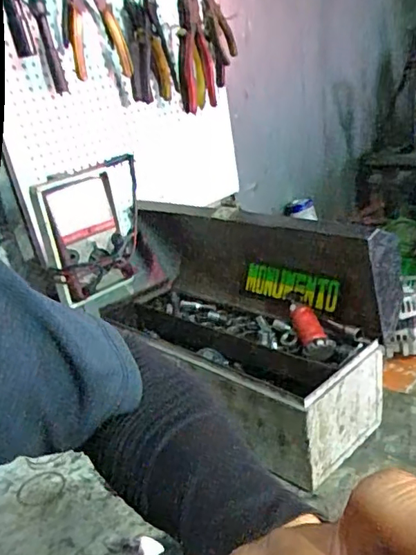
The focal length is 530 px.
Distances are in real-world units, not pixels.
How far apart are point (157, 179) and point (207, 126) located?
159mm

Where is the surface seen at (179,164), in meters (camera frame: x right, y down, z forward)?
(-0.054, -0.214, 1.053)

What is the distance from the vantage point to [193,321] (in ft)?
3.17

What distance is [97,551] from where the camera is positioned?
0.65 m

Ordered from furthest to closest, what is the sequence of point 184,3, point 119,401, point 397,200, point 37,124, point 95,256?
point 397,200 → point 184,3 → point 37,124 → point 95,256 → point 119,401

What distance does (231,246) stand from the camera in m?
0.87

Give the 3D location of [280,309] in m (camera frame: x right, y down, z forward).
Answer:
(0.122, 0.056, 0.894)

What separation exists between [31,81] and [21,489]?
616 mm

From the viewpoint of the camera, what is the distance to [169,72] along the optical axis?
0.99 metres

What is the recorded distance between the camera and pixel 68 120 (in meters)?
0.90

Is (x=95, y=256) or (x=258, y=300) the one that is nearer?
(x=95, y=256)

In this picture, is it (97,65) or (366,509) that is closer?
(366,509)

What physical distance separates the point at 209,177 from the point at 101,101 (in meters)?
0.26

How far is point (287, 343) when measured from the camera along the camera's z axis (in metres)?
0.80

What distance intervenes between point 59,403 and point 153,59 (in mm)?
780

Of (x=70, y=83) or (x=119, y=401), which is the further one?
(x=70, y=83)

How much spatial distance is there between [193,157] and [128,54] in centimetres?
22.4

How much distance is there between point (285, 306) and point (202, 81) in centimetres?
46.4

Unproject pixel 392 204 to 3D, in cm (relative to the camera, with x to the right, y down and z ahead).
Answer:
(54.4, -21.3, 157.1)

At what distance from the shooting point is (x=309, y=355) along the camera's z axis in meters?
0.77

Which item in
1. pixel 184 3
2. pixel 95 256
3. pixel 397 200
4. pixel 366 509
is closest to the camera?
pixel 366 509

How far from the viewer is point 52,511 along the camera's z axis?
0.73 metres

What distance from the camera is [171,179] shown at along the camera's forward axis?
104.5 centimetres
